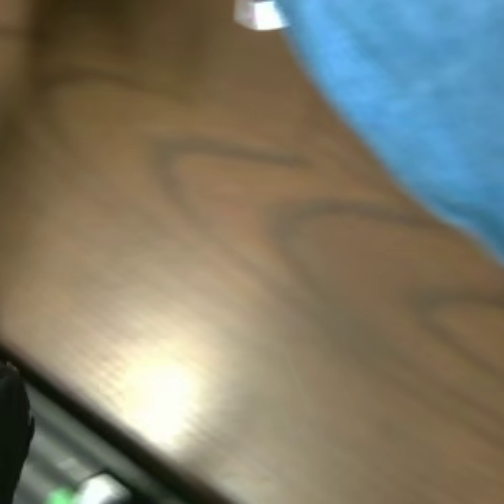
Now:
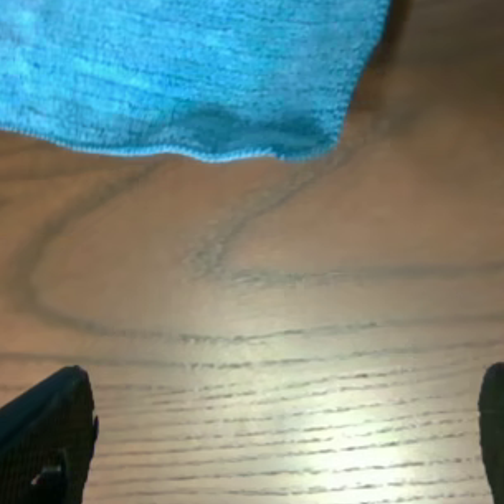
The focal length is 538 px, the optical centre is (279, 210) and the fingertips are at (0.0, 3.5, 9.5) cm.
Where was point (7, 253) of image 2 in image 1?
[291, 196]
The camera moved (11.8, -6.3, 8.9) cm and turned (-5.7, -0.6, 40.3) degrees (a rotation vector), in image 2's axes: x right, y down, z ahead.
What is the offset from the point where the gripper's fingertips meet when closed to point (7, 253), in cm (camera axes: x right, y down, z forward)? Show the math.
Same point in image 1: (291, 196)
Lens distortion: small
With the camera's turn undone = (291, 196) rotated by (5.7, 0.6, -40.3) degrees = (266, 140)
Disparity in x = 266 − 7 = 259 px
Pixels from centre = 266 − 279 = -13 px
Depth = (focal length × move right − pixels from centre × move ahead) ÷ disparity = (538 × 11.8 − (-13) × 8.9) ÷ 259 = (6348.4 − (-115.7)) ÷ 259 = 6464.1 ÷ 259 = 25.0 cm
Right of the camera = (x − centre x) × depth ÷ focal length = (7 − 279) × 25.0 ÷ 538 = -12.6 cm
Down from the camera = (y − centre y) × depth ÷ focal length = (253 − 210) × 25.0 ÷ 538 = 2.0 cm
From the fingertips = (right, down, depth) − fingertips = (-12.6, 2.0, 25.0) − (0.0, 3.5, 9.5) = (-12.6, -1.5, 15.5) cm
Would closing now pinch that exact spot? no
